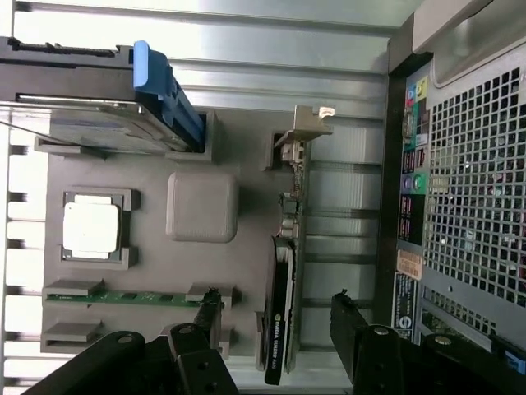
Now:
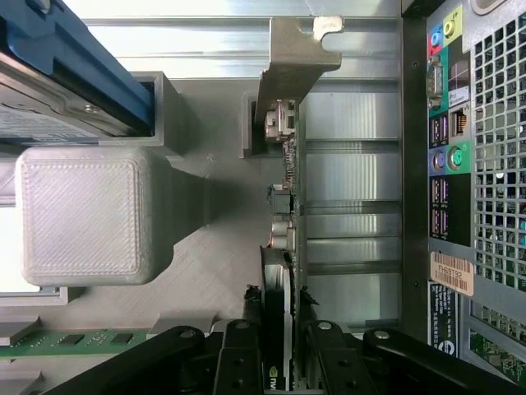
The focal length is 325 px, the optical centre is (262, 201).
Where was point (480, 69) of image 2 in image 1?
[434, 124]
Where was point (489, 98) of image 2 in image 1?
[438, 145]
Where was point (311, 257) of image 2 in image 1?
[308, 248]
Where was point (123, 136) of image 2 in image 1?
[182, 151]
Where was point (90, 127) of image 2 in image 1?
[164, 146]
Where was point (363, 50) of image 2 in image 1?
[360, 95]
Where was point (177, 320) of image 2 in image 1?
[206, 288]
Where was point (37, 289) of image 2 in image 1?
[107, 257]
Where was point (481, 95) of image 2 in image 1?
[434, 142]
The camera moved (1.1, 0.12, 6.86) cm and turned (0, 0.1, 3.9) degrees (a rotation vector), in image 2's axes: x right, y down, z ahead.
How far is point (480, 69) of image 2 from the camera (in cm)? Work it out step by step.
In image 1: (434, 124)
Lens distortion: small
Corrected for the turn = (434, 124) rotated by (0, -0.1, -3.9) degrees = (428, 113)
Shift in x = 428 - 480 = -52 px
Pixels from centre = 428 - 262 = 166 px
Depth = (focal length * move right - pixels from centre * move ahead) / shift = (325 * 1.1 - 166 * 6.86) / (-52) = (357.5 - 1138.76) / (-52) = -781.26 / (-52) = 15.0 cm
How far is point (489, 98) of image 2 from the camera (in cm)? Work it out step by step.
In image 1: (438, 145)
Lens distortion: small
Corrected for the turn = (438, 145) rotated by (0, -0.1, -3.9) degrees = (433, 133)
Shift in x = 433 - 489 = -56 px
Pixels from centre = 433 - 262 = 171 px
Depth = (focal length * move right - pixels from centre * move ahead) / shift = (325 * 1.1 - 171 * 6.86) / (-56) = (357.5 - 1173.06) / (-56) = -815.56 / (-56) = 14.6 cm
